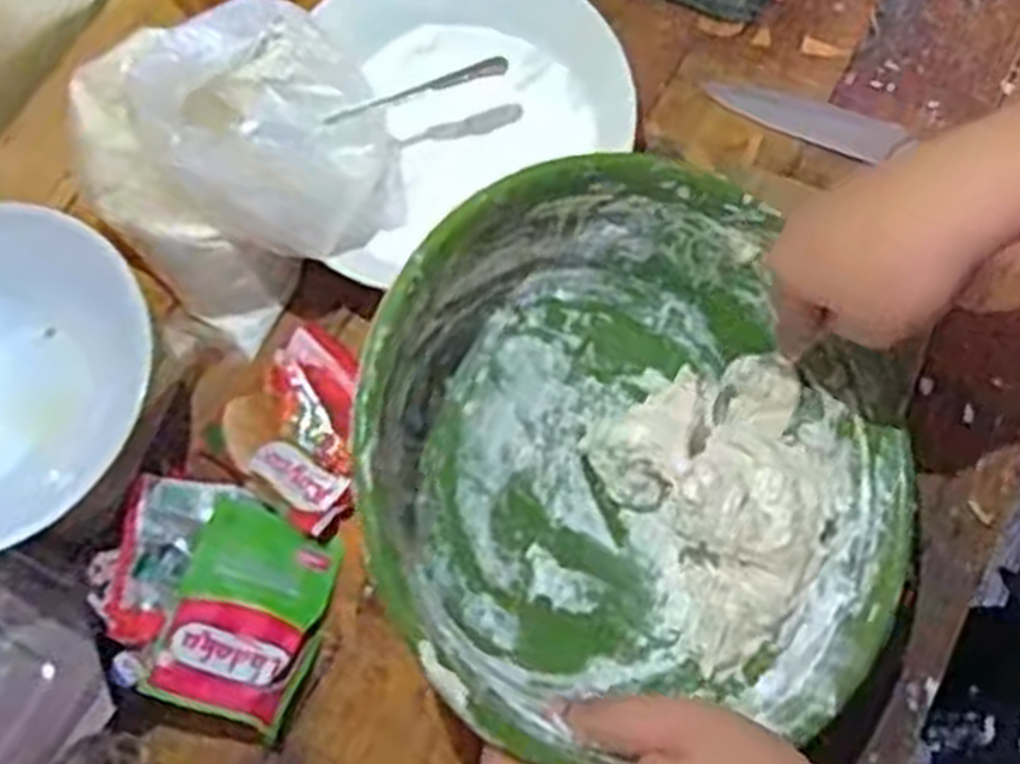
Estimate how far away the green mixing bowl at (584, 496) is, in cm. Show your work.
Endpoints: (584, 157), (584, 763)
Real size ≈ 26.0 cm
Apparent size = 763 - 157 = 606 px
Focal length ≈ 1120 px
Distance = focal length × real size / apparent size = 1120 × 26.0 / 606 = 48.1 cm
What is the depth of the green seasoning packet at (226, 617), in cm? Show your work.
Endpoints: (274, 509), (186, 710)
Real size ≈ 10.2 cm
Apparent size = √((274 - 186)² + (710 - 509)²) = 219 px
Distance = focal length × real size / apparent size = 1120 × 10.2 / 219 = 52.2 cm
